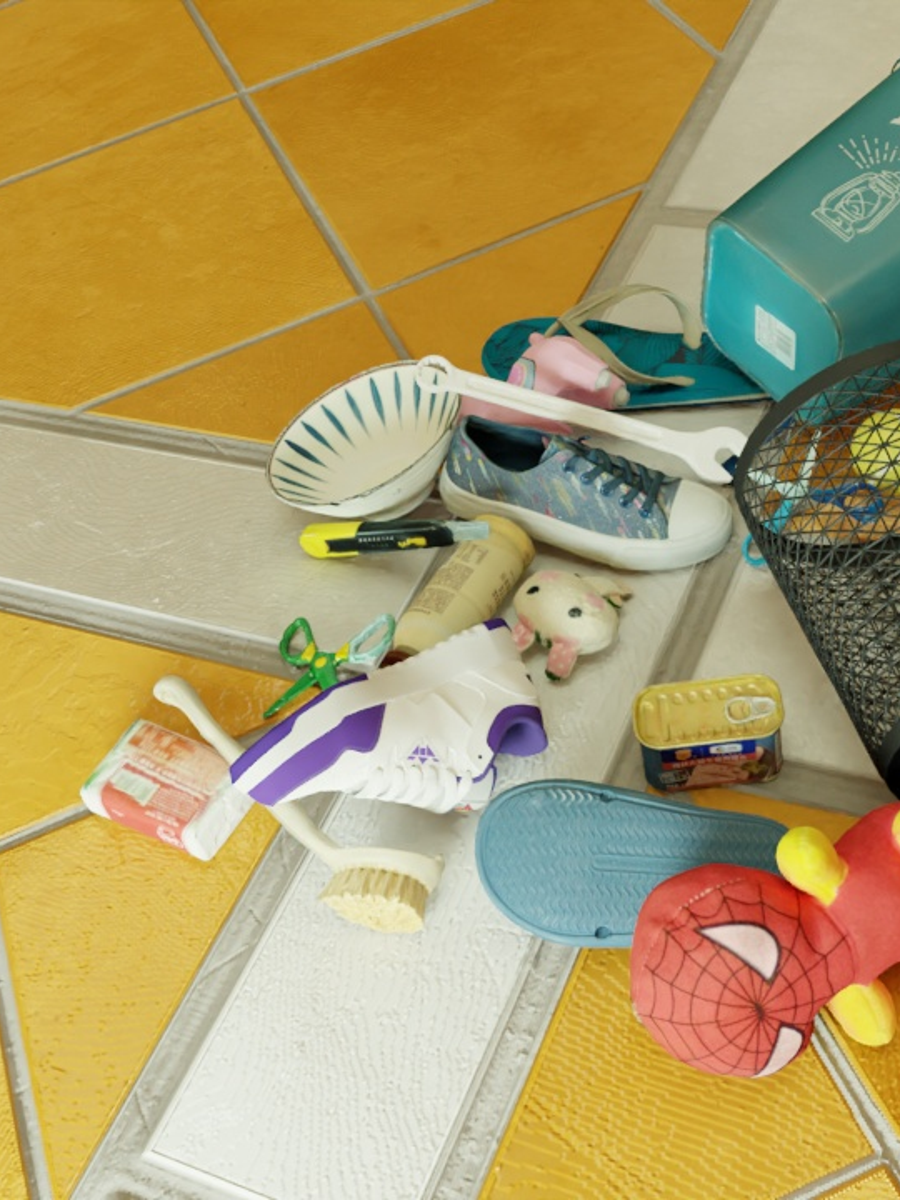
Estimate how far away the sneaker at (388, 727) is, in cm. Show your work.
Opposite edges: (236, 787), (527, 666)
Actual span across the line of sight ~ 21.2 cm
Span in pixels = sqrt((527 - 236)**2 + (787 - 666)**2) = 315 px
Focal length ~ 1530 px
Distance from the camera = focal length * actual span / span in pixels = 1530 * 21.2 / 315 = 103.0 cm
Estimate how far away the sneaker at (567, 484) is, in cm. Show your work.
Opposite edges: (447, 452), (723, 546)
Actual span across the line of sight ~ 22.6 cm
Span in pixels = sqrt((723 - 447)**2 + (546 - 452)**2) = 292 px
Distance from the camera = focal length * actual span / span in pixels = 1530 * 22.6 / 292 = 118.4 cm
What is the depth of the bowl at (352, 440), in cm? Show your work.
Opposite edges: (275, 441), (450, 441)
Actual span across the line of sight ~ 14.4 cm
Span in pixels = 450 - 275 = 175 px
Distance from the camera = focal length * actual span / span in pixels = 1530 * 14.4 / 175 = 125.9 cm
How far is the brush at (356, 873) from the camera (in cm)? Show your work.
Opposite edges: (153, 693), (433, 890)
Actual span across the line of sight ~ 23.5 cm
Span in pixels = sqrt((433 - 153)**2 + (890 - 693)**2) = 342 px
Distance from the camera = focal length * actual span / span in pixels = 1530 * 23.5 / 342 = 105.1 cm
